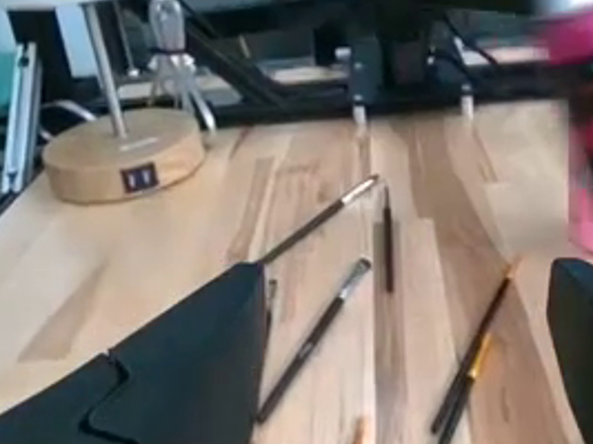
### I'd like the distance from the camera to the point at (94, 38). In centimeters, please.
60.8 cm.

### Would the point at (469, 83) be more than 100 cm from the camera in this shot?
No.

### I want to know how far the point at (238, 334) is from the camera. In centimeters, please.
8.8 cm.

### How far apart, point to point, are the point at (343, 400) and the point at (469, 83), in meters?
0.431 m.

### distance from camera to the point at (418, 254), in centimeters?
48.3 cm.

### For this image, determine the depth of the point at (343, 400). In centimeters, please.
37.3 cm.

